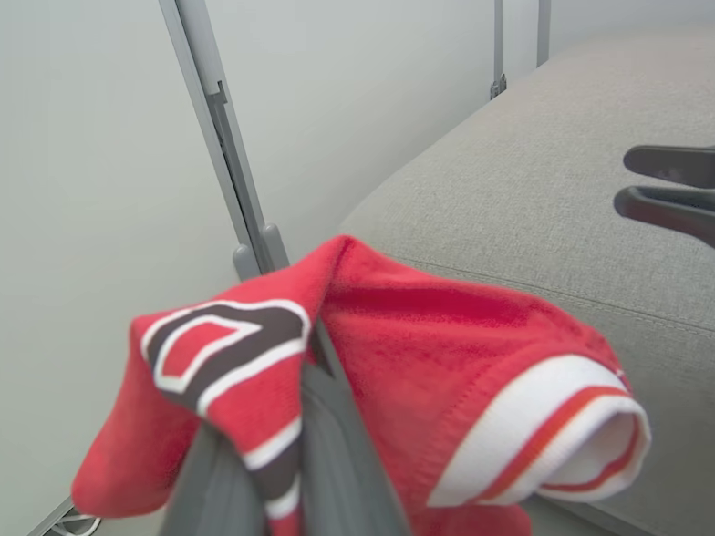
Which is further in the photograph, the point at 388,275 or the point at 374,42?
the point at 374,42

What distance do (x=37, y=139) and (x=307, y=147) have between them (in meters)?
0.49

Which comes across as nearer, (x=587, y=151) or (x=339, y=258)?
(x=339, y=258)

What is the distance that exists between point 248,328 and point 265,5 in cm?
77.9

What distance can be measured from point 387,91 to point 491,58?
23.74 inches

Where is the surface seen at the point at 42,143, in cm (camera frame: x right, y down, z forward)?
(-36.7, -14.8, 47.6)

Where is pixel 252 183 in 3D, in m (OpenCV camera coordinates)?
(-0.183, -0.149, 0.769)

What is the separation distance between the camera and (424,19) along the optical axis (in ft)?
3.64

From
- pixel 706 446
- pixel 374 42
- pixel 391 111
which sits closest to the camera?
pixel 706 446

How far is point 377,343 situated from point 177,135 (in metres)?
0.62

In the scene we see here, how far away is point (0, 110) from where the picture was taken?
17.07 inches

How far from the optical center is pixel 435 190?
549 millimetres

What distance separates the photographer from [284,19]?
2.455 ft

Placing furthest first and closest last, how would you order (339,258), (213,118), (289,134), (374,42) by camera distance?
(374,42), (289,134), (213,118), (339,258)

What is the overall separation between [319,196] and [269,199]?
0.487 feet

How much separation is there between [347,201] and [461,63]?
2.007 ft

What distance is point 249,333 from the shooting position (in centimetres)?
7.6

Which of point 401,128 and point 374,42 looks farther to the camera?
point 401,128

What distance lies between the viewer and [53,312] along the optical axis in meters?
0.52

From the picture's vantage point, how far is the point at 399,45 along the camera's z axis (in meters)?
1.04

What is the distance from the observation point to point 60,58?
1.561ft

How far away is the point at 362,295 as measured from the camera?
4.17 inches

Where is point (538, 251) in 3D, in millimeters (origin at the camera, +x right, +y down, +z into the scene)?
(162, -15, 426)
